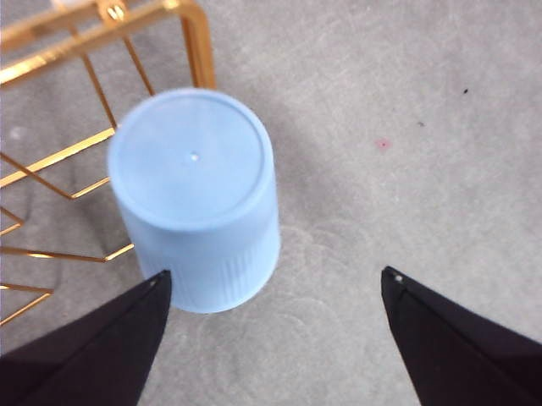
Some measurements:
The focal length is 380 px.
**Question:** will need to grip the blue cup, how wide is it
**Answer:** It measures about 58mm.

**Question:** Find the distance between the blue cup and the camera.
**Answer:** Around 136mm.

